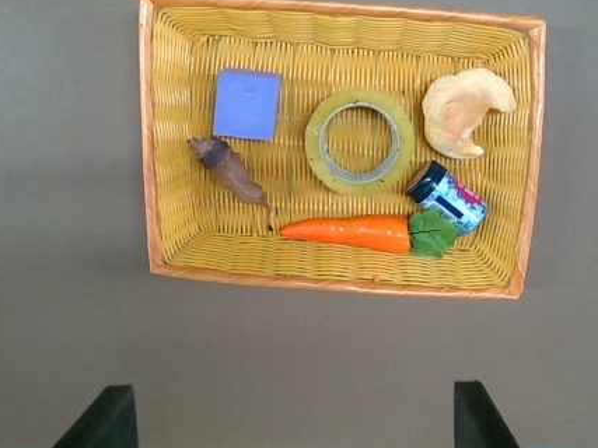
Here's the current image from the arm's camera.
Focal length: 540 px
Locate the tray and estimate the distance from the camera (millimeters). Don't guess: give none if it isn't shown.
336,275, 572 millimeters
